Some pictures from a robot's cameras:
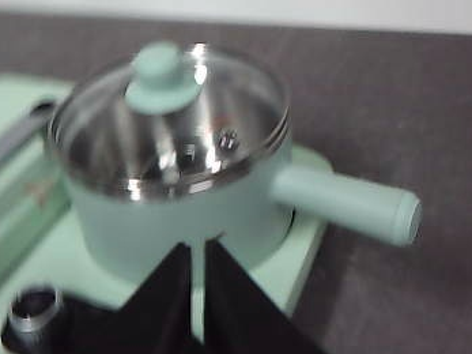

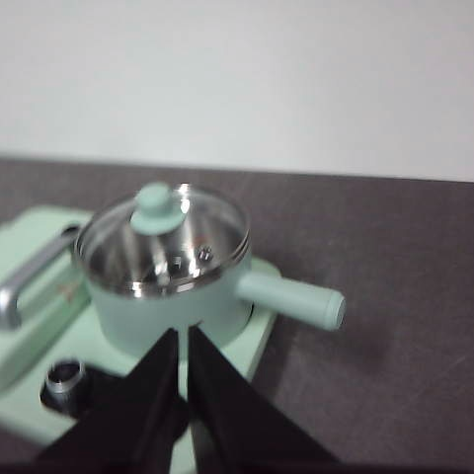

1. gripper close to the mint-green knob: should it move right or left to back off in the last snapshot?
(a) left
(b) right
b
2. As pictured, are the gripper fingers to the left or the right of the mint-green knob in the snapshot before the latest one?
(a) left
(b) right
b
